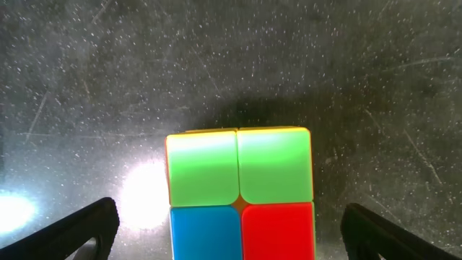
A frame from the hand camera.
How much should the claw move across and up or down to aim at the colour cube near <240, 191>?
right: 0.3 centimeters; up: 1.7 centimeters

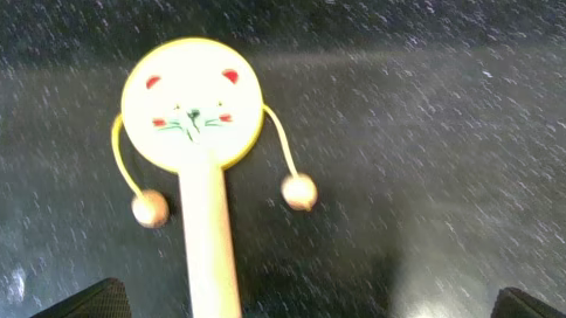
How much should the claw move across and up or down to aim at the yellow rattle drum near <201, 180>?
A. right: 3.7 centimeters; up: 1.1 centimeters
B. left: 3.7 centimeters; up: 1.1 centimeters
B

